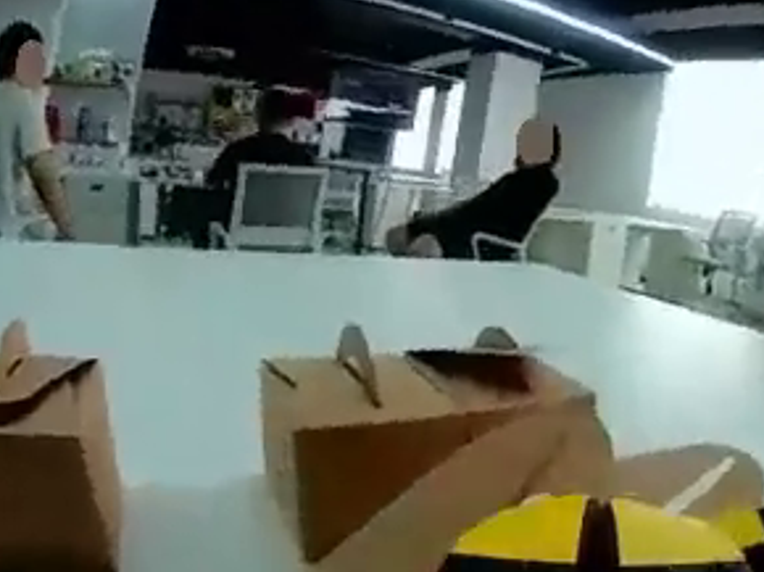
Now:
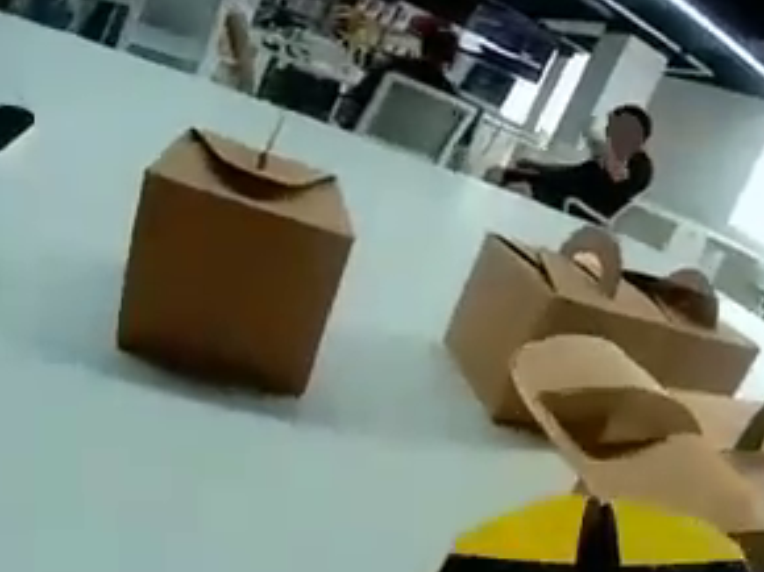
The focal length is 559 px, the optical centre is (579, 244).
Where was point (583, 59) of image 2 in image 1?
[460, 88]
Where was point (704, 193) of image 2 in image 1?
[614, 183]
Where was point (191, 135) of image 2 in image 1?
out of view
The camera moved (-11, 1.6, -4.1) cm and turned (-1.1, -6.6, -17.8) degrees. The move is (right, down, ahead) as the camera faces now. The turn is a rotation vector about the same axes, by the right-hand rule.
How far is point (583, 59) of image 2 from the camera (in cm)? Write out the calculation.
Same point in image 1: (460, 88)
Lens distortion: small
With the camera's turn undone = (460, 88) rotated by (1.1, 6.6, 17.8) degrees = (579, 60)
Shift in x = 579 - 583 = -4 px, too small to triangulate
Estimated depth ≈ 602.1 cm
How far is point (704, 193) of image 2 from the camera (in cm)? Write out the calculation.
Same point in image 1: (614, 183)
Lens distortion: small
With the camera's turn undone = (614, 183) rotated by (1.1, 6.6, 17.8) degrees = (698, 195)
Shift in x = 698 - 704 = -6 px, too small to triangulate
Estimated depth ≈ 577.9 cm
